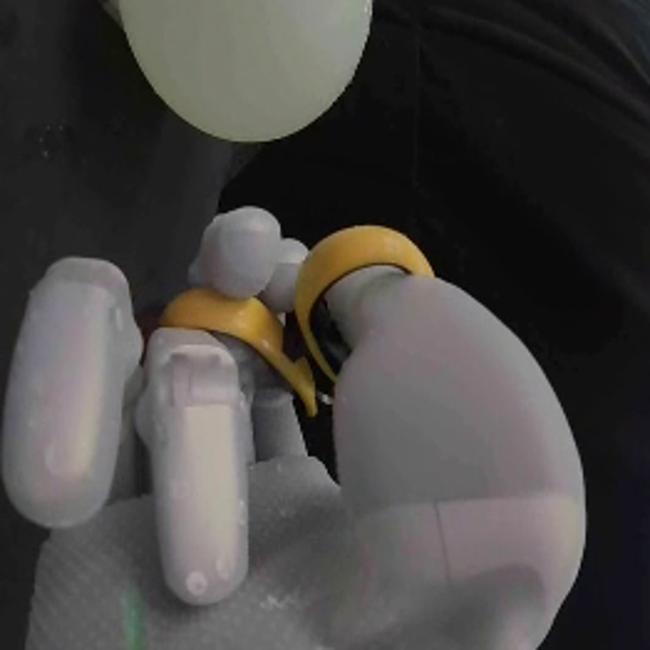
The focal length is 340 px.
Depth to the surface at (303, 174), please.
70.3 centimetres
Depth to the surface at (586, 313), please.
72.8 centimetres
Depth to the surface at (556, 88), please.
78.4 centimetres
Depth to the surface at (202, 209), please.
33.0 centimetres
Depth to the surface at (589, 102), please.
78.8 centimetres
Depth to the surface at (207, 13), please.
12.6 centimetres
